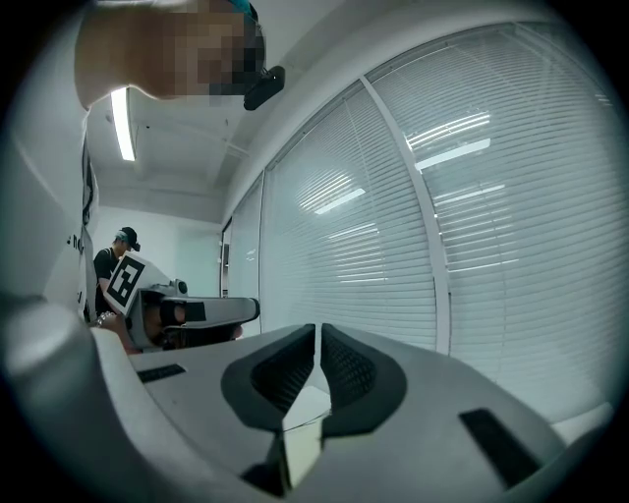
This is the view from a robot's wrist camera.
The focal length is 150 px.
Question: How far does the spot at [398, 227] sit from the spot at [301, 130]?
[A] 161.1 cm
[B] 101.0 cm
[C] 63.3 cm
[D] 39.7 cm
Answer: [B] 101.0 cm

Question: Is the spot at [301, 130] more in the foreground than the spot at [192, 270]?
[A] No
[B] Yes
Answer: [B] Yes

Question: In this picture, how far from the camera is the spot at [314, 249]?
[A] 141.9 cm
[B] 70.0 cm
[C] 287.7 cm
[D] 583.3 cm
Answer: [B] 70.0 cm

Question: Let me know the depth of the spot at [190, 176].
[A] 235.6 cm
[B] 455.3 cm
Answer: [A] 235.6 cm

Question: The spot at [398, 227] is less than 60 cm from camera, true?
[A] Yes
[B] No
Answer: [A] Yes

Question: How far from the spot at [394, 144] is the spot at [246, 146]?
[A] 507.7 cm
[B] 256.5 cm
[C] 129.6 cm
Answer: [B] 256.5 cm

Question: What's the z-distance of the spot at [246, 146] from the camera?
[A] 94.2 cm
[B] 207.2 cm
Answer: [B] 207.2 cm

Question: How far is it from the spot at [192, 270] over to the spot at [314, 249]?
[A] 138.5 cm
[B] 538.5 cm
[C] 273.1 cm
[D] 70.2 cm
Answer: [C] 273.1 cm

